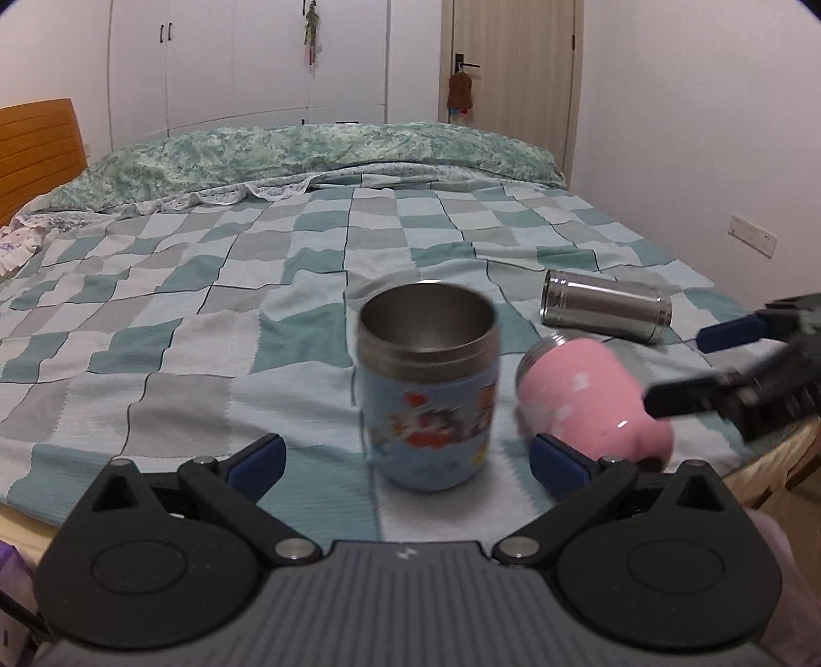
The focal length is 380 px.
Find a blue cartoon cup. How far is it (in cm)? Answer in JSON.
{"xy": [428, 395], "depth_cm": 18.7}
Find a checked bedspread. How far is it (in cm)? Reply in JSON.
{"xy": [256, 287], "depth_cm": 47.6}
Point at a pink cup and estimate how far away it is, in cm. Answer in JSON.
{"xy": [590, 397], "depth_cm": 21.2}
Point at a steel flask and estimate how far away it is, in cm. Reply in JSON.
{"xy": [605, 314], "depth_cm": 38.2}
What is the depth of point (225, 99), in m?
1.677
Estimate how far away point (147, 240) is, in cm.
67.0
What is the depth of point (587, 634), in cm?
3.7
